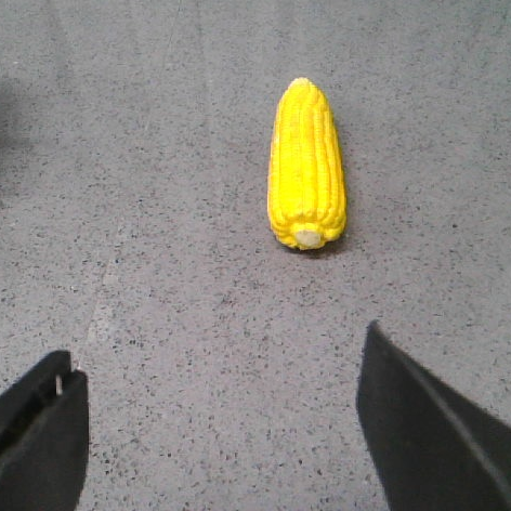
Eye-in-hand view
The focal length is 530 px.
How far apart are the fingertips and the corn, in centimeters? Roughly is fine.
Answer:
24
